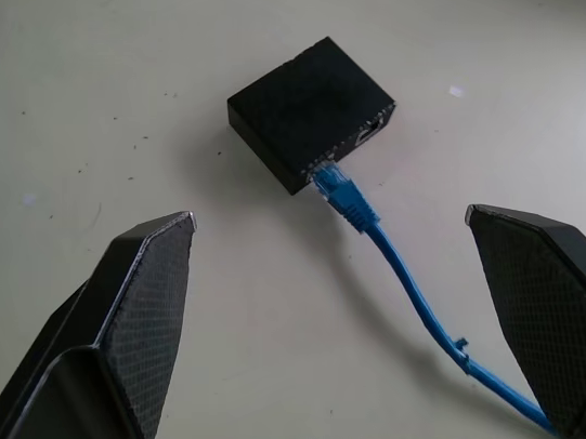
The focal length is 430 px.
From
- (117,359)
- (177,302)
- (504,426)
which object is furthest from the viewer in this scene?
(504,426)

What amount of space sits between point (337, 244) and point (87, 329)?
12.4cm

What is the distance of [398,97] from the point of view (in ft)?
0.663

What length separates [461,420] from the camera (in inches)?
6.02

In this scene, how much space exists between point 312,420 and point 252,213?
0.081 metres

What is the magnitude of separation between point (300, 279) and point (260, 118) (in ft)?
0.220

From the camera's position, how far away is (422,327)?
164mm

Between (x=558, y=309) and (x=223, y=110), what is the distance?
15.8 centimetres

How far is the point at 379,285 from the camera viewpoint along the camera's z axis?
0.554ft

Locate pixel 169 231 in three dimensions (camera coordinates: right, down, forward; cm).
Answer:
(-2.5, 0.2, 8.6)

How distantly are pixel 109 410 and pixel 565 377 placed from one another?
0.237 feet

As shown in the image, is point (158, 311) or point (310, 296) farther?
point (310, 296)

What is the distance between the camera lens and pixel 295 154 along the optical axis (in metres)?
0.170

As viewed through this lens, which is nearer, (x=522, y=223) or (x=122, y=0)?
(x=522, y=223)

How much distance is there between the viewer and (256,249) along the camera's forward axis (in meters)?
0.171

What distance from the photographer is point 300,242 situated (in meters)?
0.174

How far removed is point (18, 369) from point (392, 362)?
12.9cm

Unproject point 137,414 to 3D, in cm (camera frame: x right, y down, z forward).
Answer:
(-2.4, 3.1, 6.7)

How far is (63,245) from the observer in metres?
0.165

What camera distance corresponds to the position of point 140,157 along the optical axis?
18.1cm

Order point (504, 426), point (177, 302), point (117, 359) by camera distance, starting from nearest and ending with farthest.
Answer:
1. point (117, 359)
2. point (177, 302)
3. point (504, 426)

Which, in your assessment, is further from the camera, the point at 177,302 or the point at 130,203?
the point at 130,203

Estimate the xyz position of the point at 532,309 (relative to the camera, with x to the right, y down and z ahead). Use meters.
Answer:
(0.044, 0.017, 0.078)
